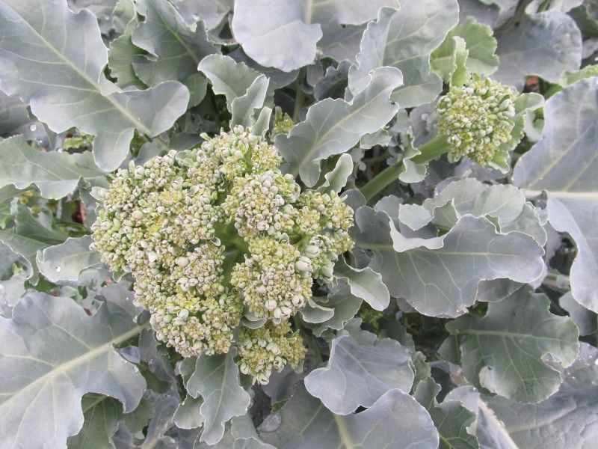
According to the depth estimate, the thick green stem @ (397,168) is 43.1 cm from the camera.
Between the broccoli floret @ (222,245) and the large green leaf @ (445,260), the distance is 11.8 cm.
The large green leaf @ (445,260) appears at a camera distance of 38.3 cm.
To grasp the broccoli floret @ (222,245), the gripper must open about 11.5 cm.
